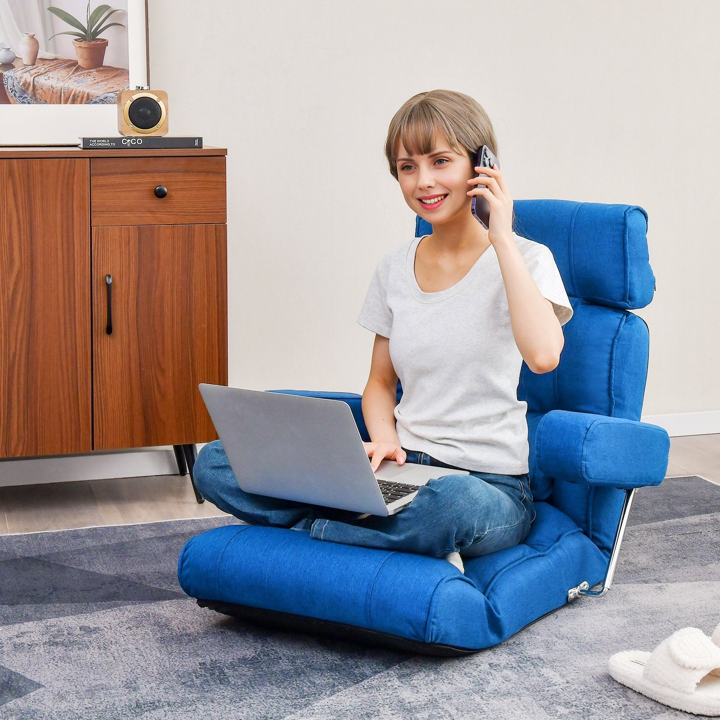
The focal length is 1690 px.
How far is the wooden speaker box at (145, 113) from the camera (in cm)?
414.7
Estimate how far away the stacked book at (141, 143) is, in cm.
407.5
